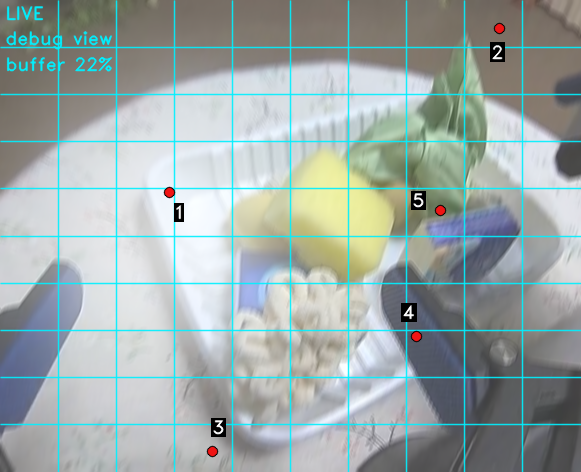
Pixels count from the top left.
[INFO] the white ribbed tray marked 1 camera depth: 26 centimetres
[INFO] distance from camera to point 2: 171 centimetres
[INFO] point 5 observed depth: 26 centimetres
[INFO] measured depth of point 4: 10 centimetres
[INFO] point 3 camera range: 19 centimetres
